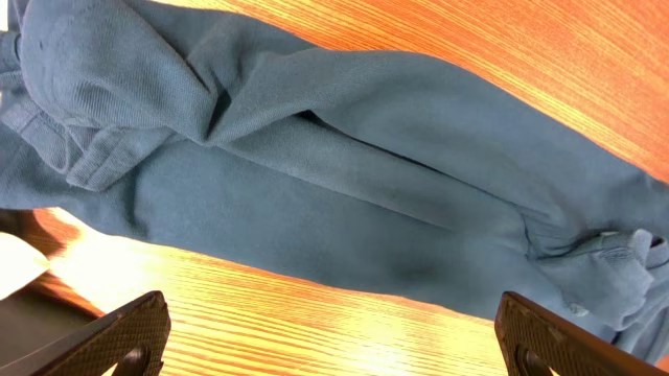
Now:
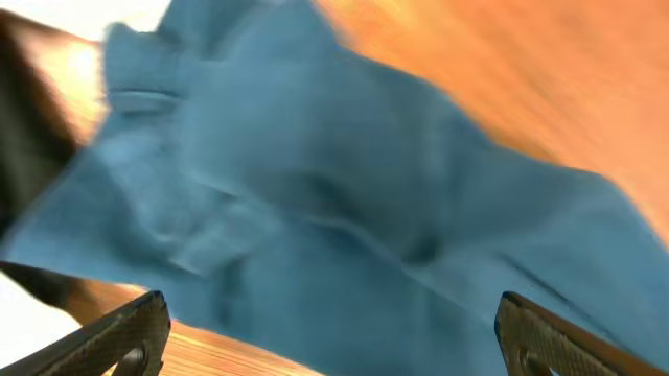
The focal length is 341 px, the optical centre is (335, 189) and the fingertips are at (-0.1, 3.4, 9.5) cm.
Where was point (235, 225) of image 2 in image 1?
[106, 149]
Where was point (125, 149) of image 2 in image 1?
[22, 115]
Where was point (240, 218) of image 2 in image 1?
[107, 143]
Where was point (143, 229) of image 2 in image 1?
[50, 166]
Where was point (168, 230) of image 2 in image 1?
[63, 164]
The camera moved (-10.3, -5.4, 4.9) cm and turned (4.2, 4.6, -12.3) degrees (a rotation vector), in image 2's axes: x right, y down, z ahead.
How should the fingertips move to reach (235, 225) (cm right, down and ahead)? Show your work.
In image 1: (106, 149)
Lens distortion: small
With the camera's turn undone = (106, 149) rotated by (-4.2, -4.6, 12.3) degrees = (79, 119)
Parallax in x = 79 − 235 = -156 px
Pixels from centre = 79 − 335 = -256 px
Depth = (focal length × move right − pixels from centre × move ahead) / parallax = (341 × (-10.3) − (-256) × 4.9) / (-156) = (-3512.3 − (-1254.4)) / (-156) = -2257.9 / (-156) = 14.5 cm
Right of the camera = (x − centre x) × depth / focal length = (235 − 335) × 14.5 / 341 = -4.3 cm
Down from the camera = (y − centre y) × depth / focal length = (225 − 189) × 14.5 / 341 = 1.5 cm
Offset = (right, down, depth) − fingertips = (-4.3, 1.5, 14.5) − (-0.1, 3.4, 9.5) = (-4.2, -1.9, 5.0) cm
Between the fingers? no
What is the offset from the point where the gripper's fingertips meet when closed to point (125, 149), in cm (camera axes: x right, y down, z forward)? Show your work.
In image 1: (22, 115)
Lens distortion: small
With the camera's turn undone = (22, 115) rotated by (-4.2, -4.6, 12.3) degrees = (-2, 65)
Parallax in x = -2 − 125 = -127 px
Pixels from centre = -2 − 335 = -337 px
Depth = (focal length × move right − pixels from centre × move ahead) / parallax = (341 × (-10.3) − (-337) × 4.9) / (-127) = (-3512.3 − (-1651.3)) / (-127) = -1861 / (-127) = 14.7 cm
Right of the camera = (x − centre x) × depth / focal length = (125 − 335) × 14.7 / 341 = -9.1 cm
Down from the camera = (y − centre y) × depth / focal length = (149 − 189) × 14.7 / 341 = -1.7 cm
Offset = (right, down, depth) − fingertips = (-9.1, -1.7, 14.7) − (-0.1, 3.4, 9.5) = (-9.0, -5.1, 5.2) cm
Between the fingers? no
